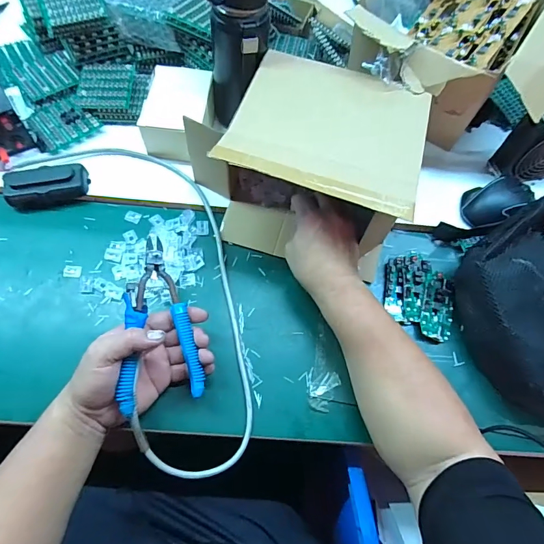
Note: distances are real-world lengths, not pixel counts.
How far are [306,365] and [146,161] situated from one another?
37.7cm

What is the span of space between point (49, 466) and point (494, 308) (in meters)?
0.500

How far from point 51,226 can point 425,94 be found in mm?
534

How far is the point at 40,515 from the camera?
13.76 inches

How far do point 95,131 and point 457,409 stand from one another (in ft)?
2.024

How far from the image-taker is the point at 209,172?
530 mm

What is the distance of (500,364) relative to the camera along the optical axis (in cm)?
45.6

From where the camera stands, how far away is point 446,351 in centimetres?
49.0

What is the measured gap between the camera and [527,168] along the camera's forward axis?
577 millimetres

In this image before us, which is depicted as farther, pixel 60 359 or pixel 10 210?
pixel 10 210

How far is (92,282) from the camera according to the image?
503 mm

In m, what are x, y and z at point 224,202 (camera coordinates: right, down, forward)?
(-0.068, -0.100, 0.556)

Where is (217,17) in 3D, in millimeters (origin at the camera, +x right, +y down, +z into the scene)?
(-68, -320, 484)

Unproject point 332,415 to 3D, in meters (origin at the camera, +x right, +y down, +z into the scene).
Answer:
(0.070, 0.168, 0.451)

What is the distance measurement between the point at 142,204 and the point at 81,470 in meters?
0.347

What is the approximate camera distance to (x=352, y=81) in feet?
1.668

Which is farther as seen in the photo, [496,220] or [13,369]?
[496,220]

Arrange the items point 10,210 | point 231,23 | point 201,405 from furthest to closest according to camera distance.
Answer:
point 10,210, point 231,23, point 201,405

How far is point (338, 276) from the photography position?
433 millimetres

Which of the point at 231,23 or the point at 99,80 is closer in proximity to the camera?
the point at 231,23

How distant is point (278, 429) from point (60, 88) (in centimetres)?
60.5

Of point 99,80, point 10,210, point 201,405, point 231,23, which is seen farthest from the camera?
point 99,80

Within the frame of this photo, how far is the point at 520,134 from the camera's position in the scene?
0.551 meters
